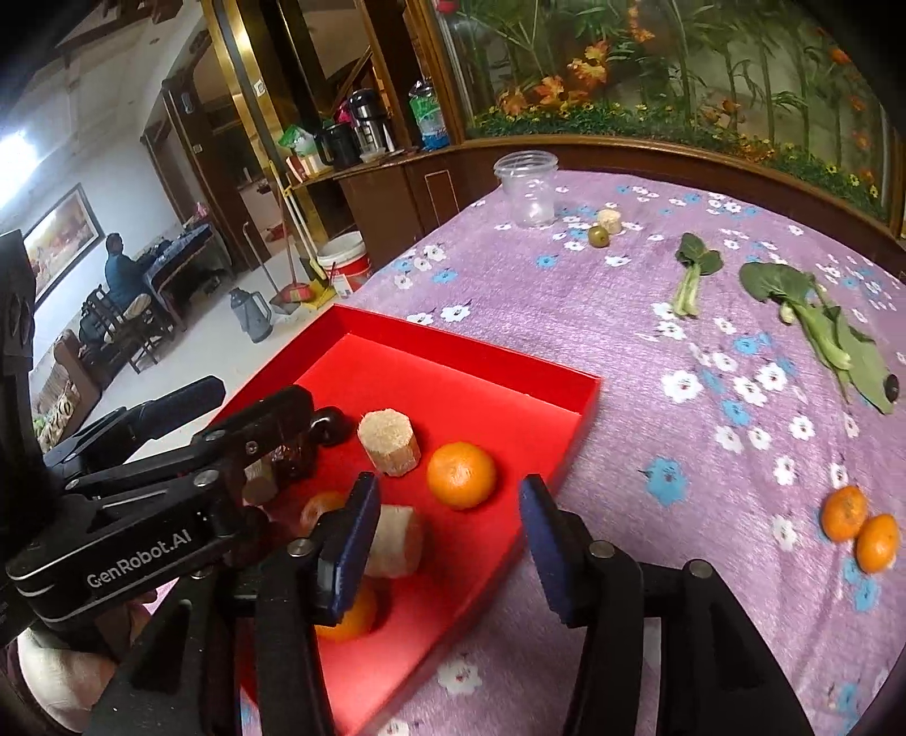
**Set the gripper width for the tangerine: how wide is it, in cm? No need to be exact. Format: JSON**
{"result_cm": 4}

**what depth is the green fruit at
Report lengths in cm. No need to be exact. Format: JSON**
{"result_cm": 31}

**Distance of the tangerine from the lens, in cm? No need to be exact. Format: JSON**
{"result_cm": 16}

